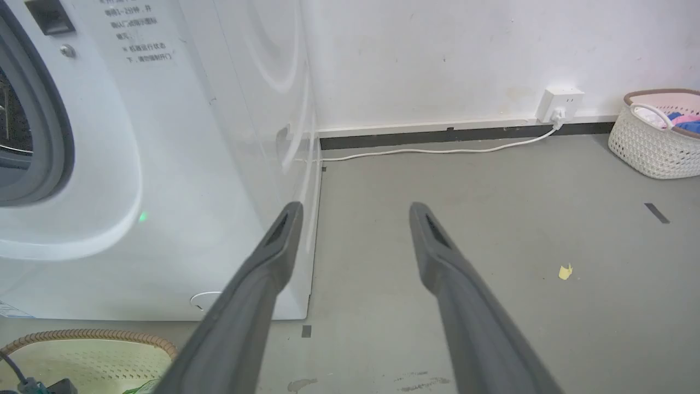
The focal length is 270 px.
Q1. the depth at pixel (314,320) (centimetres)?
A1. Approx. 48.3 centimetres

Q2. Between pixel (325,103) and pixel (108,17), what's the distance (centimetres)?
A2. Approx. 62.4 centimetres

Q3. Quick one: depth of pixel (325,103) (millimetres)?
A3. Approx. 749 millimetres

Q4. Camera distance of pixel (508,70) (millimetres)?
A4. Approx. 682 millimetres

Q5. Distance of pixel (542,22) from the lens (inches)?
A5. Approx. 24.0 inches

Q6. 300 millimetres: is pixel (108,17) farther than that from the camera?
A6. No

